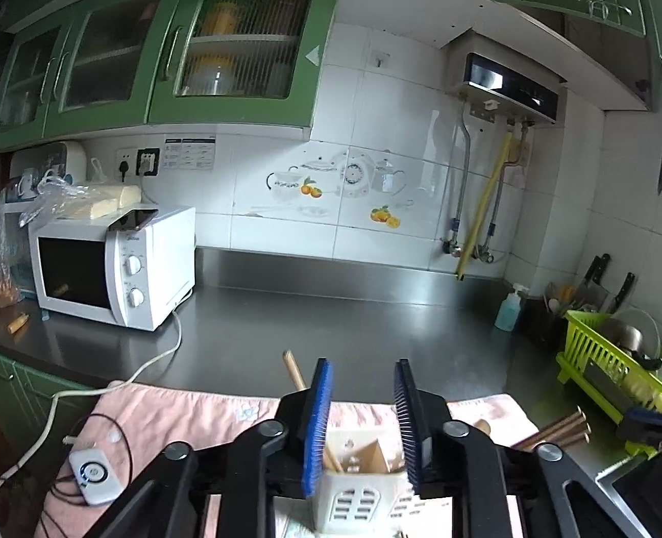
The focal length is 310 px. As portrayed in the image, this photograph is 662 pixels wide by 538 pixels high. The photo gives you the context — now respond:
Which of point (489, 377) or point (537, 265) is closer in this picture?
point (489, 377)

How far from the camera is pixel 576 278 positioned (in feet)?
2.989

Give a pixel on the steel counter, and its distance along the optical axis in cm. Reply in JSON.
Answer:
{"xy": [340, 326], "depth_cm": 82.8}

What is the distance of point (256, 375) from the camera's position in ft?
1.886

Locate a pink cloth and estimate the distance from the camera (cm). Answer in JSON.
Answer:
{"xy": [166, 418], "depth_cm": 40.7}

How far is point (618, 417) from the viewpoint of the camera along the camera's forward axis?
1.337 feet

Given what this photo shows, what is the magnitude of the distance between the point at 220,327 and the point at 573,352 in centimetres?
89.9

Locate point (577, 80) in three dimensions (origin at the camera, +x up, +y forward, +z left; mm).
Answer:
(617, 621, -739)

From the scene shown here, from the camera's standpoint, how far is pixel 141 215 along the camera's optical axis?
0.620 m

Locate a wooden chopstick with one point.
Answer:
[292, 368]

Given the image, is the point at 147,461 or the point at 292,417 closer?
the point at 292,417

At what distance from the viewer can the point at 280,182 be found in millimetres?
923

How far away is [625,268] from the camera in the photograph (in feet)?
2.253

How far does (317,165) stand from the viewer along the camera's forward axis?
0.917 m

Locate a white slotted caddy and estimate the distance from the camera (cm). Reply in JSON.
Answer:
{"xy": [355, 500], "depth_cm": 24.1}

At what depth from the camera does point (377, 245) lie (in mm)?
1009

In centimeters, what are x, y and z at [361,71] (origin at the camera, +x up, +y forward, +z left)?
(61.1, 82.9, -7.8)

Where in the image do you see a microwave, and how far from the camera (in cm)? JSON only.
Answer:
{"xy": [110, 265], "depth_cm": 56.4}

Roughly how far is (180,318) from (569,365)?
3.325 ft

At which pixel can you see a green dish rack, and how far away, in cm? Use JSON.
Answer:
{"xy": [612, 362], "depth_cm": 47.0}

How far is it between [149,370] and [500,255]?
1134 mm

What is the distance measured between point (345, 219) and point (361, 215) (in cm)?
5.3

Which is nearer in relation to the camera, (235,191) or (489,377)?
(489,377)
